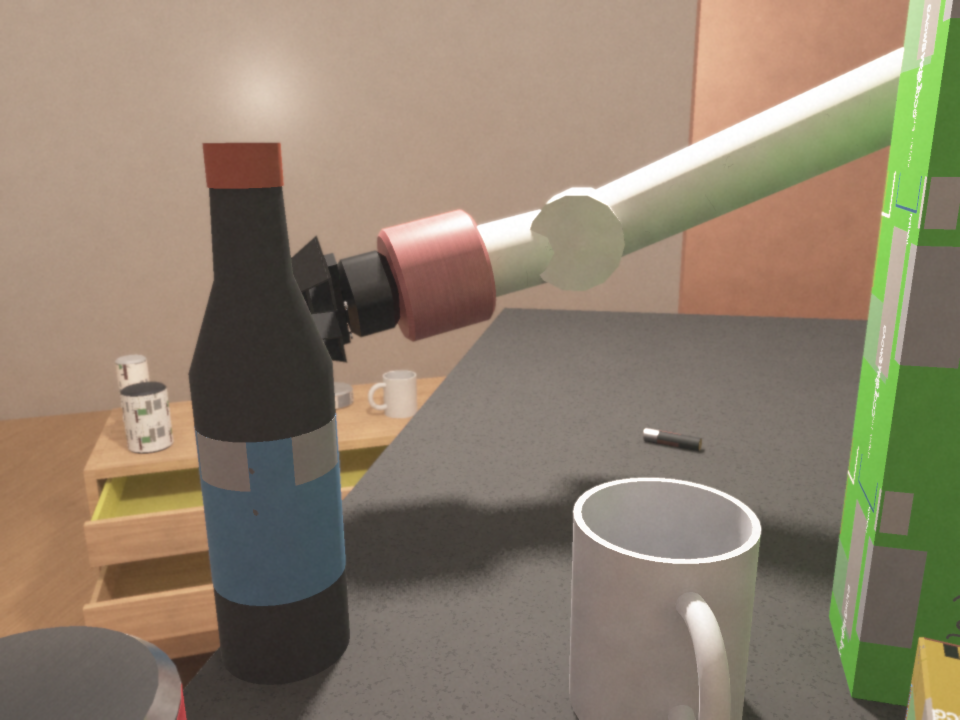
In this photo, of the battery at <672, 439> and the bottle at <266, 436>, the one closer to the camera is the bottle.
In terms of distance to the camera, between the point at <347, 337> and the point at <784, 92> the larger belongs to the point at <784, 92>.
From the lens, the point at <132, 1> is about 2633 millimeters away.
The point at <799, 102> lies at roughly 423 millimeters from the camera.
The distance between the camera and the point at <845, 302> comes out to 1791 millimeters.
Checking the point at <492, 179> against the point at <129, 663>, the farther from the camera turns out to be the point at <492, 179>.
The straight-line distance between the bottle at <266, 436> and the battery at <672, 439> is 372 millimeters.
